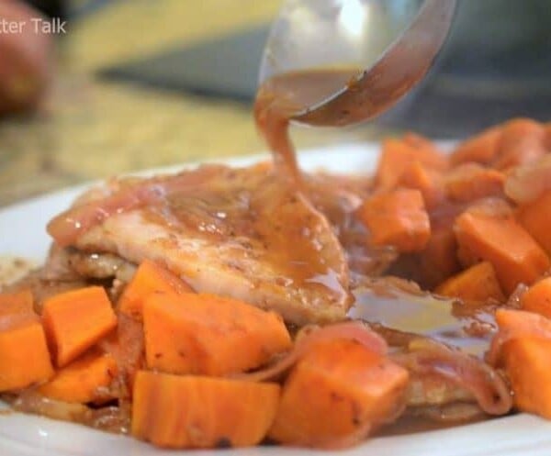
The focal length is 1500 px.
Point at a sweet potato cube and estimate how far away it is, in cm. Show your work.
Pixel: (209, 334)
Edges: (145, 330), (290, 339)
Size in pixels = √((290 - 145)² + (339 - 330)²) = 145 px
Actual size ≈ 3.8 cm
Depth = focal length · actual size / size in pixels = 1500 · 3.8 / 145 = 39.3 cm
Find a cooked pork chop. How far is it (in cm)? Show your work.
Pixel: (220, 237)
Edges: (77, 204), (347, 270)
Size in pixels = √((347 - 77)² + (270 - 204)²) = 278 px
Actual size ≈ 8.2 cm
Depth = focal length · actual size / size in pixels = 1500 · 8.2 / 278 = 44.2 cm
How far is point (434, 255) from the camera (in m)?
0.48
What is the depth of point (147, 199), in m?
0.46
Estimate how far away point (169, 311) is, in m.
0.40
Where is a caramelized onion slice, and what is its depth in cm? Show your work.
Pixel: (122, 202)
Edges: (49, 231), (216, 165)
Size in pixels = √((216 - 49)² + (231 - 165)²) = 180 px
Actual size ≈ 5.4 cm
Depth = focal length · actual size / size in pixels = 1500 · 5.4 / 180 = 45.0 cm
